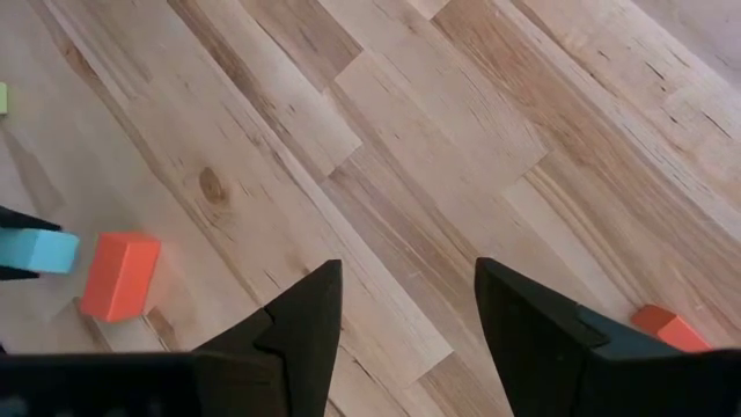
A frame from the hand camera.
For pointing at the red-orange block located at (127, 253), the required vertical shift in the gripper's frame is down.
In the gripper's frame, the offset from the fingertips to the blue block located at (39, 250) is 26.0 centimetres to the left, 6.9 centimetres down and 14.9 centimetres forward.
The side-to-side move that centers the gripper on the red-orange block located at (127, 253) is 19.4 centimetres to the left.
